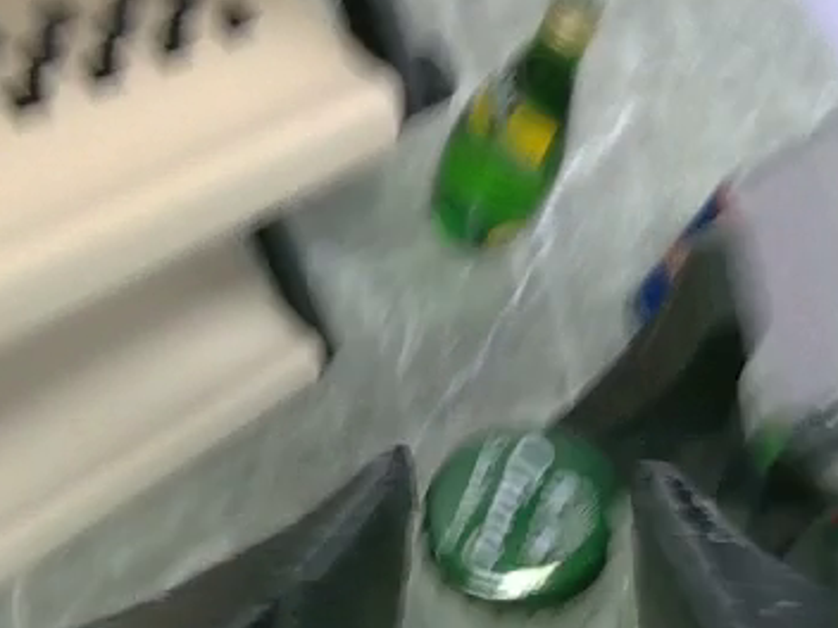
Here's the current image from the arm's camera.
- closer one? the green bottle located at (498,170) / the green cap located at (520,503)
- the green cap
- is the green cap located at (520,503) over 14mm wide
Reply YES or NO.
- YES
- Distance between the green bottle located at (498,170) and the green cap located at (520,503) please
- 16.4in
